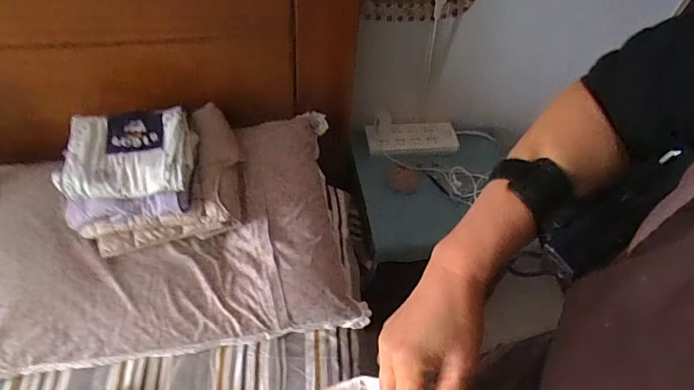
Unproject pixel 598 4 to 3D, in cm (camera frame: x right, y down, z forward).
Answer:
(65.7, -49.8, 124.6)

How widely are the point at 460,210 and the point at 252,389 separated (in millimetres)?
620

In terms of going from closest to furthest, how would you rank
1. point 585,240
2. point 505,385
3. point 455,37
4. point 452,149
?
point 585,240
point 505,385
point 455,37
point 452,149

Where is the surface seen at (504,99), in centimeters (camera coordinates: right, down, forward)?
(43.8, -26.4, 129.7)

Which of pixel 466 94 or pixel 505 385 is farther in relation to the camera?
pixel 466 94

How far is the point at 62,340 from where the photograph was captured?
69.9 cm

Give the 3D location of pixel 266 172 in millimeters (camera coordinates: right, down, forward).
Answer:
(-157, -43, 861)

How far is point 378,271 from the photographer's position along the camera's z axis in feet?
3.329

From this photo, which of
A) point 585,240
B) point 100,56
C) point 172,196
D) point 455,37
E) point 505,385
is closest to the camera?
point 585,240

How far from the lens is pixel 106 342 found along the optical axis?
714mm

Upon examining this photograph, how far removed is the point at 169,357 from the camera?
745mm

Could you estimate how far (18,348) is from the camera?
2.240ft

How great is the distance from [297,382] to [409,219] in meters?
0.461

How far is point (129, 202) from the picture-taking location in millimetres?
750

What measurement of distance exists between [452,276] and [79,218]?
0.695m

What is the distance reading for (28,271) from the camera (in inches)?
28.80

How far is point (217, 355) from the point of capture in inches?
29.84

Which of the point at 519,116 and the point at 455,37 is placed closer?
the point at 455,37

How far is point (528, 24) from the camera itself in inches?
45.82

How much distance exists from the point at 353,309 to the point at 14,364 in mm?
572

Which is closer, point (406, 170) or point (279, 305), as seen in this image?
point (279, 305)

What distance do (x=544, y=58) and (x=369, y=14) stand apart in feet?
1.908

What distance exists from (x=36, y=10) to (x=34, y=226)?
383 millimetres
